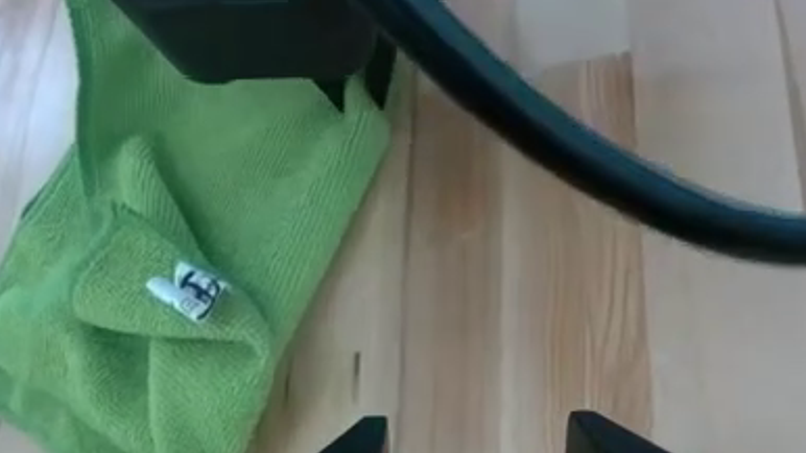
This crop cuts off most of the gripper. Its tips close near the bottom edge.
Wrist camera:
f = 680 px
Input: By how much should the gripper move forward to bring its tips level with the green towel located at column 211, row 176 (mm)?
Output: Approximately 158 mm
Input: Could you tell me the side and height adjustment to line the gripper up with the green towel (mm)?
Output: 85 mm to the left, 22 mm up
